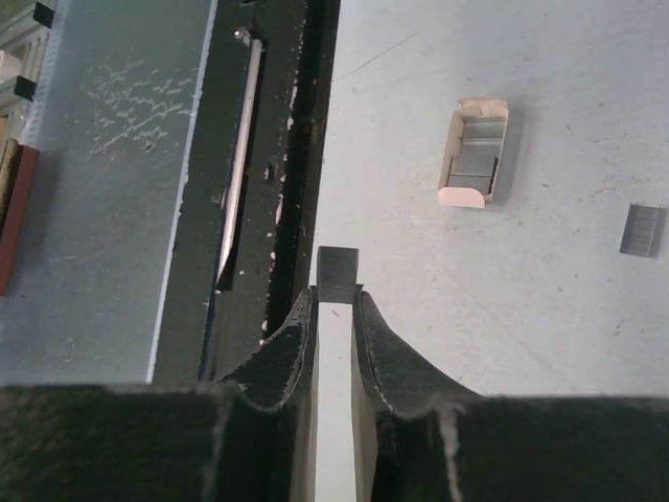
In camera coordinates, point [408, 244] has a depth of 29.3 centimeters.
The range from the camera to point [624, 83] is 24.2 centimeters.
In camera coordinates, point [73, 82] has a depth of 60.3 centimeters.
In the depth comparison of point [73, 56] and point [273, 54], the closer one is point [273, 54].
